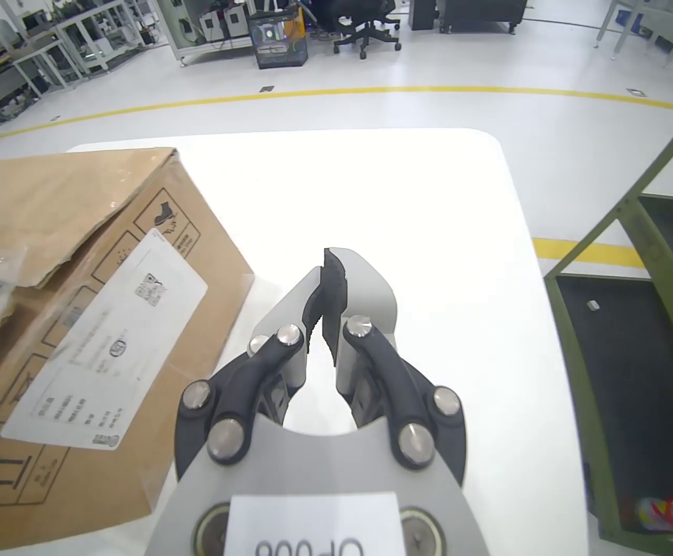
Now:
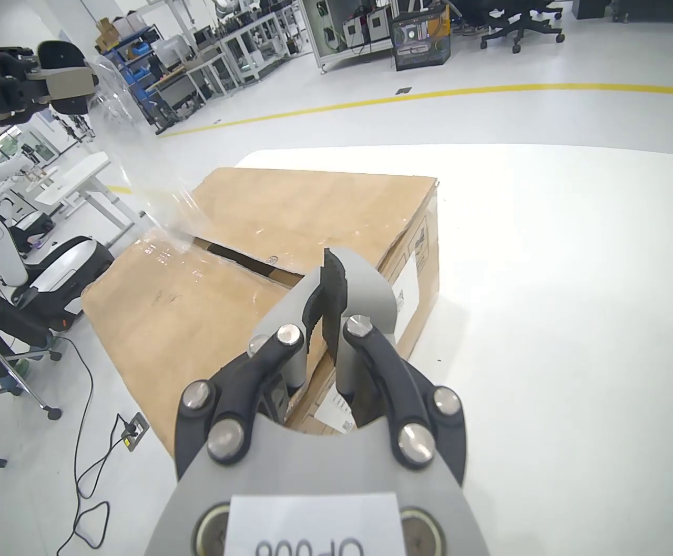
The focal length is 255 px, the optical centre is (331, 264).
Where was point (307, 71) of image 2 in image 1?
[165, 64]
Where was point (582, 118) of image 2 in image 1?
[417, 116]
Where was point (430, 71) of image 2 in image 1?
[291, 71]
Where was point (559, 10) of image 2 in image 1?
[398, 22]
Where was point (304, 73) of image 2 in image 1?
[162, 65]
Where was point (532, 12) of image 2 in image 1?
[375, 22]
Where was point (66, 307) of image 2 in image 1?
out of view
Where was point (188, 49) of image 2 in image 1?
[15, 35]
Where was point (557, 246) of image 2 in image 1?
[349, 212]
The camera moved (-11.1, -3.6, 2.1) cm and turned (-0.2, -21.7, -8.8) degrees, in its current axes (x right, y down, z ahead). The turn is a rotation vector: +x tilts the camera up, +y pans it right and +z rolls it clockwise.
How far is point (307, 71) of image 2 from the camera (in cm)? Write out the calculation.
In image 1: (165, 64)
Lens distortion: too large to triangulate
Estimated depth ≈ 345.8 cm
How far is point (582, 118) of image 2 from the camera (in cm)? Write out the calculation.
In image 1: (417, 116)
Lens distortion: too large to triangulate
Estimated depth ≈ 125.8 cm
